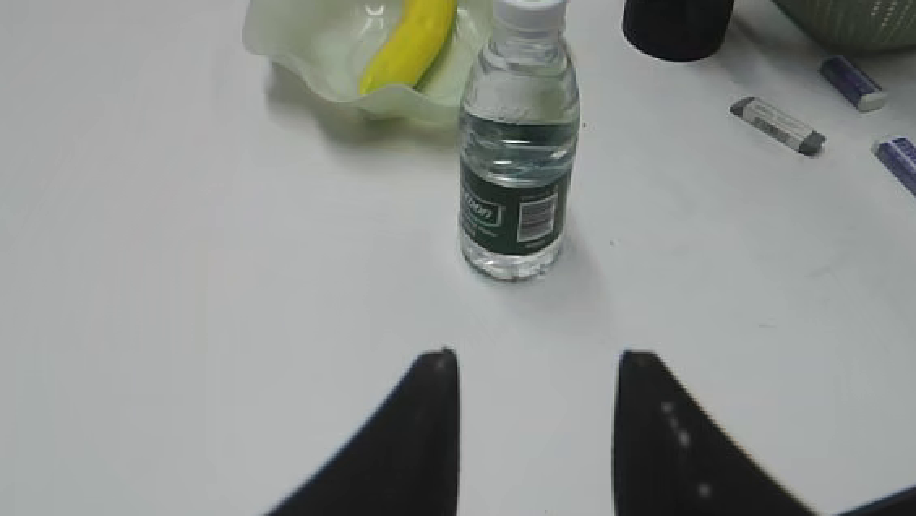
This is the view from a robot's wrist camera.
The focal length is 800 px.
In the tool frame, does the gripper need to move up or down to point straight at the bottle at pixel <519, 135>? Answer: down
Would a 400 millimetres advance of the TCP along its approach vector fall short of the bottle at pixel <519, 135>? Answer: no
